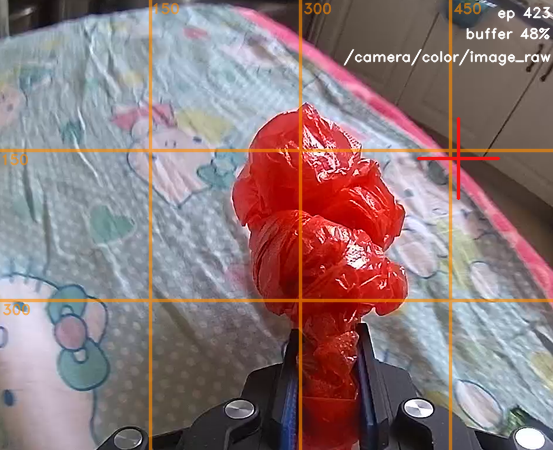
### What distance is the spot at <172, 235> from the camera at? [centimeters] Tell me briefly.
18.2 centimetres.

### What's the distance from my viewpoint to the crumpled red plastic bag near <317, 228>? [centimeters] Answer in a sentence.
It's 10.5 centimetres away.

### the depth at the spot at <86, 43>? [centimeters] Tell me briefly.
31.3 centimetres.

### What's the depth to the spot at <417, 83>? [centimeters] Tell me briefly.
125.6 centimetres from the camera.

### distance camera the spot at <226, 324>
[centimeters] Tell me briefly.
15.5 centimetres from the camera.

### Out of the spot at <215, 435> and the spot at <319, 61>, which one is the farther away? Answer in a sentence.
The spot at <319, 61> lies farther out.

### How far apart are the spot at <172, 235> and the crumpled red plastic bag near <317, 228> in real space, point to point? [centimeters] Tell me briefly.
Best guess: 10.1 centimetres.

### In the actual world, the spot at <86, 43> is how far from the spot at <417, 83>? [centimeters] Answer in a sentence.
My estimate is 125.2 centimetres.

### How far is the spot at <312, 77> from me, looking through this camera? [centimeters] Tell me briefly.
Estimated at 33.2 centimetres.

